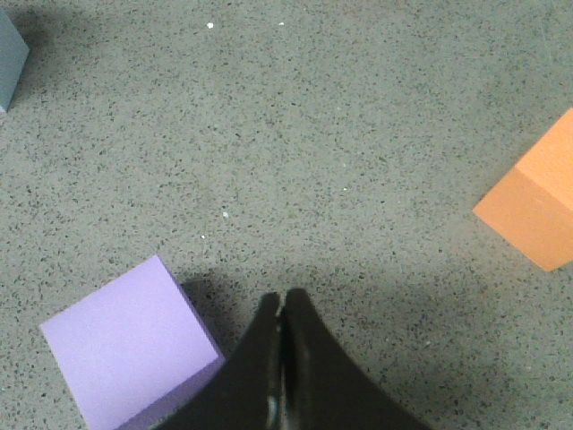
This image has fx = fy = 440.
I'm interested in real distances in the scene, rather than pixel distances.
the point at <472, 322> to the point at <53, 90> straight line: 33 cm
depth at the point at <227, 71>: 34 cm
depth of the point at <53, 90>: 33 cm
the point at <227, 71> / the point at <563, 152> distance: 23 cm
